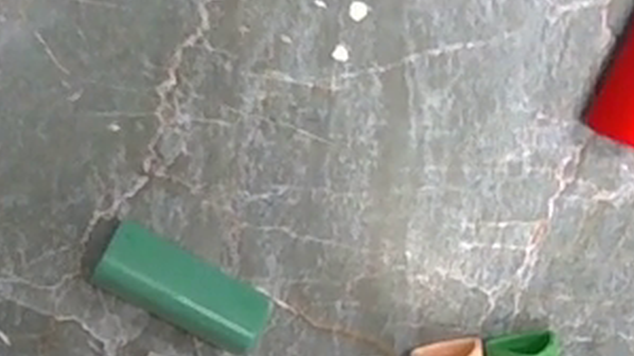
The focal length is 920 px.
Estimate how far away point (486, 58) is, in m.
0.15
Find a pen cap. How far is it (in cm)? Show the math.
Location: (183, 287)
Edge pixels: (86, 240), (263, 328)
Span in pixels = √((263 - 86)² + (328 - 240)²) = 198 px
Actual span ≈ 3.5 cm
Depth = focal length × actual span / span in pixels = 920 × 3.5 / 198 = 16.3 cm
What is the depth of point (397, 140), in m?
0.16
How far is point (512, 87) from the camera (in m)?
0.16
